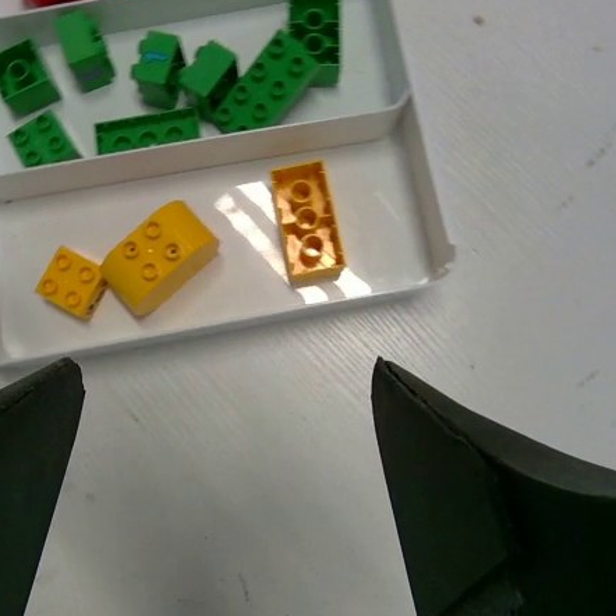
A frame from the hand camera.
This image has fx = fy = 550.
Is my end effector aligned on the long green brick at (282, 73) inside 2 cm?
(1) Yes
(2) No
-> (2)
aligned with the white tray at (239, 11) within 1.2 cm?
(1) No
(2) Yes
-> (1)
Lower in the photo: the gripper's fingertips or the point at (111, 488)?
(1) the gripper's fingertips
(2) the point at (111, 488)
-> (2)
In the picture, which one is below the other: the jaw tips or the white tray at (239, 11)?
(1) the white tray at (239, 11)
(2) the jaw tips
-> (2)
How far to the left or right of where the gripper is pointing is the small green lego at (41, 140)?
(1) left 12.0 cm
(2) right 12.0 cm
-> (1)
